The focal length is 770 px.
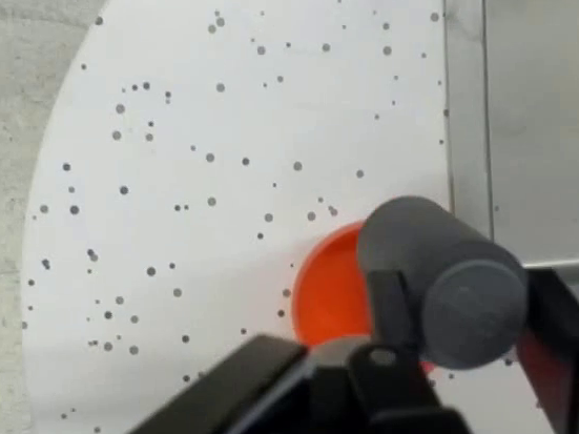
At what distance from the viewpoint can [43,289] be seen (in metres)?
0.291

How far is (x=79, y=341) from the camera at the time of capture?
0.962 ft

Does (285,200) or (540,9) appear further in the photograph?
(540,9)

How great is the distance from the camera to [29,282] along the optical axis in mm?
292

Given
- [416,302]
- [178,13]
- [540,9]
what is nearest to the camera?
[416,302]

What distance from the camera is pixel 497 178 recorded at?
35.8cm

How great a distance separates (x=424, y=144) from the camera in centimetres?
29.0

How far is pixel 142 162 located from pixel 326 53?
0.258 feet

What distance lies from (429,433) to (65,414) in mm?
228

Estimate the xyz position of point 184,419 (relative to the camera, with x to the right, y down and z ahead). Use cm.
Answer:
(-1.5, 2.8, 10.8)

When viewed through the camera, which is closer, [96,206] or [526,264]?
[96,206]

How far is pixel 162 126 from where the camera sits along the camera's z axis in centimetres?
28.7

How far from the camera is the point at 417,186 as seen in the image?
292 mm

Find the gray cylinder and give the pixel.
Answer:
(427, 241)

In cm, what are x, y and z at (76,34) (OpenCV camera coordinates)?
(-22.3, -19.2, 83.2)

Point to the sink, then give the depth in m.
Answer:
[464,88], 0.284 m

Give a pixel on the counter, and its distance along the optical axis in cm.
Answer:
[257,204], 29.1 cm

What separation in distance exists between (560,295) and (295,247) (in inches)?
5.90

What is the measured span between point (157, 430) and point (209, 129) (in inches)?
7.53

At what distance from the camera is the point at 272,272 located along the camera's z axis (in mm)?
294
